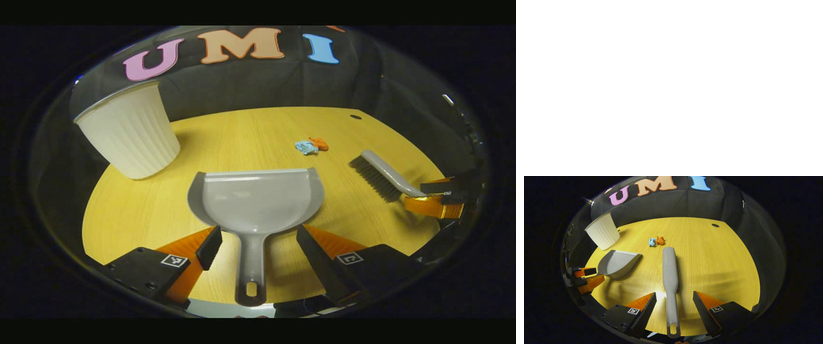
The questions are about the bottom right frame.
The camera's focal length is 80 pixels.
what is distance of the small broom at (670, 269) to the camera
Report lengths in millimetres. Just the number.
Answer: 186
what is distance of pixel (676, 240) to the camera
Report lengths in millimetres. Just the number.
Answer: 342
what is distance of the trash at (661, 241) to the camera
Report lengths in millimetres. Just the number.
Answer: 324
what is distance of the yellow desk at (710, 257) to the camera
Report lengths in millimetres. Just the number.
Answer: 265
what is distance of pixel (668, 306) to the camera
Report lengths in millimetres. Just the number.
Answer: 125
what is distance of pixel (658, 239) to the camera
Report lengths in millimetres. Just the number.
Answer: 333
